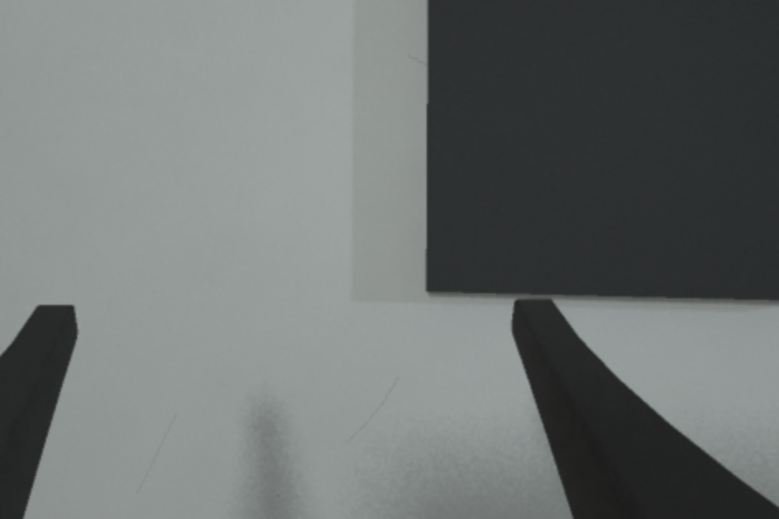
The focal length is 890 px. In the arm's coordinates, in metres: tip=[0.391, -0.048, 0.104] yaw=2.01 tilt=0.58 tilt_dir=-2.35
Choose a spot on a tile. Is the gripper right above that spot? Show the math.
Tile: pixel (618, 107)
Spot straight below the gripper: (399, 286)
Gap right in the image ≈ 0.054 m
Gap up in the image ≈ 0.043 m
Image right, in the arm's axes = (cos(yaw), sin(yaw)) = (cos(2.01), sin(2.01)) = (-0.425, 0.905)
Image up, in the arm's axes = (-sin(yaw), cos(yaw)) = (-0.905, -0.425)
Move = gap right × image right + gap up × image up = 0.054 × (-0.425, 0.905) + 0.043 × (-0.905, -0.425) = (-0.062, 0.031) m
Goal = tip + move = (0.391, -0.048) + (-0.062, 0.031) = (0.329, -0.017) m
Distance to move = √((-0.062)² + 0.031²) = 0.069 m
Lined up (within 0.02 m)? 0.069 ≥ 0.02, so no
